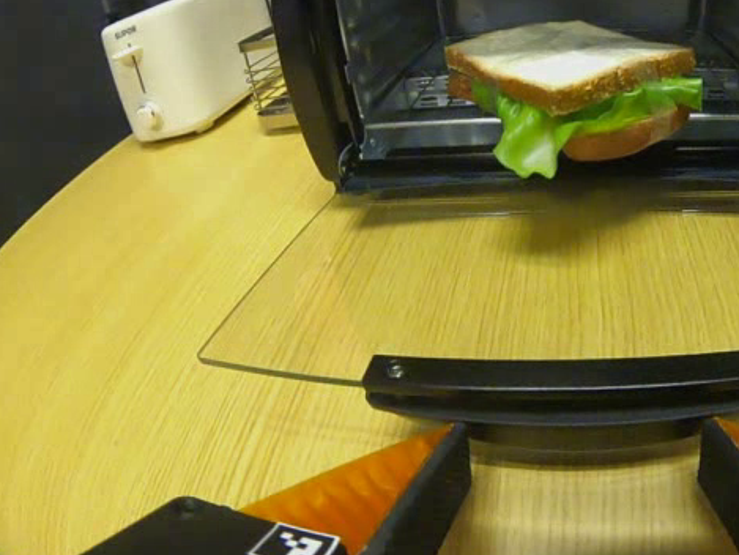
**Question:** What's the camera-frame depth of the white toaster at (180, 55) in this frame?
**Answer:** 43.0 centimeters.

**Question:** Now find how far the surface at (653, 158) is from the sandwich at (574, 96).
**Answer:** 7.8 centimeters.

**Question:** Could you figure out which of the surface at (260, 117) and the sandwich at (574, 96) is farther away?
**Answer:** The surface at (260, 117).

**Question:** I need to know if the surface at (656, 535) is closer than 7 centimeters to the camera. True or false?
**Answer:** False.

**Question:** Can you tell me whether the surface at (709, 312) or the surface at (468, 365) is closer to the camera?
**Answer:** The surface at (468, 365).

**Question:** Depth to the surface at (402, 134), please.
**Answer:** 28.0 centimeters.

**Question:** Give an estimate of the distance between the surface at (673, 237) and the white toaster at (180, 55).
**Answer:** 46.4 centimeters.

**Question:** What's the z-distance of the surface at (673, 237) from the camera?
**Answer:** 21.1 centimeters.

